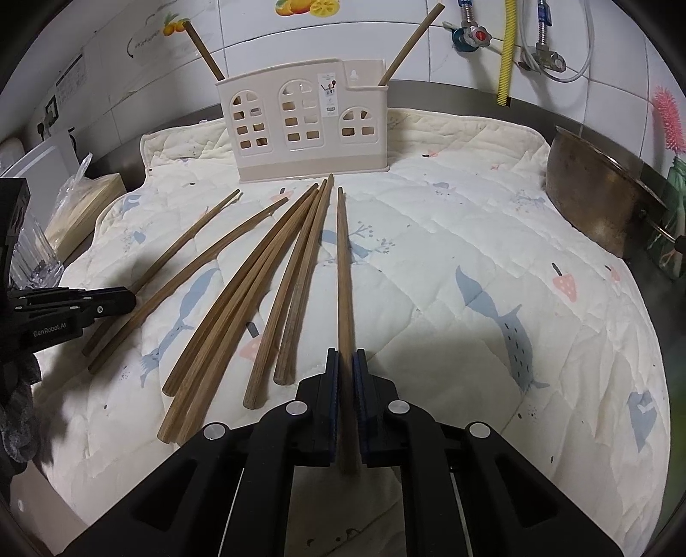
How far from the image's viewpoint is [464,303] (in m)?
0.15

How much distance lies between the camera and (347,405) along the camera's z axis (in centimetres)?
11.1

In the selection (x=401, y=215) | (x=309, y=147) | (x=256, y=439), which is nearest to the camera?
(x=256, y=439)

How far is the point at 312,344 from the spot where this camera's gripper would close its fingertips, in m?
0.02

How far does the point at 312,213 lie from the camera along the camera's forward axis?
0.22 meters

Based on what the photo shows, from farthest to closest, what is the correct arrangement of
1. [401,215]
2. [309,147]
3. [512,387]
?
[309,147] → [401,215] → [512,387]

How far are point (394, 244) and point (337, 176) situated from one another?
14.5 cm

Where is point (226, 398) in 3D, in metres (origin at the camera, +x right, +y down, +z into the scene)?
(-0.058, 0.054, 0.116)

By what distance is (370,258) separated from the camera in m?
0.18

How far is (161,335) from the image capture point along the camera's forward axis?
5.77 inches

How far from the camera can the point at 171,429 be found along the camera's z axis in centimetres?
9.8

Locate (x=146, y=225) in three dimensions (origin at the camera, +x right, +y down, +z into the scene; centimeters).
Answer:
(-25.3, -8.5, 26.5)

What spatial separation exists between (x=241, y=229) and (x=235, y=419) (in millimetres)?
163

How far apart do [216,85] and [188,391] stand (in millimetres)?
305

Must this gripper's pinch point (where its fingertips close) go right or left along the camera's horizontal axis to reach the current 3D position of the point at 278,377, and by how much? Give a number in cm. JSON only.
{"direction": "left", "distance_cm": 3.2}

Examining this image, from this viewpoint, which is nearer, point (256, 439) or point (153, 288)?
point (256, 439)

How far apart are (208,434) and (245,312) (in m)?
0.09

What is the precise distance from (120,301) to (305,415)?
18.9 centimetres

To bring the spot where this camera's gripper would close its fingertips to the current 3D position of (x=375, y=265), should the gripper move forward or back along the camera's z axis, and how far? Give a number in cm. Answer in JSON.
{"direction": "forward", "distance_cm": 4.7}

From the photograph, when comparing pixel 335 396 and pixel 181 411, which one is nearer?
pixel 335 396

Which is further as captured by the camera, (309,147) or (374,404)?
(309,147)

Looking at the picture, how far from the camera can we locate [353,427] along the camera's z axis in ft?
0.34

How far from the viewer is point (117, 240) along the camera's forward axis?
0.26m

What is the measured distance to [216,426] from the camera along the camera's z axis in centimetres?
6.4

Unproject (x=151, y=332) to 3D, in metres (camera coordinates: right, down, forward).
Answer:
(-0.134, 0.029, 0.148)

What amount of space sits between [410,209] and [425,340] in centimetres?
13.8

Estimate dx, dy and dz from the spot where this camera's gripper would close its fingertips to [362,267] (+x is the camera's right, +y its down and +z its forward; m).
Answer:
(0.013, -0.052, 0.046)
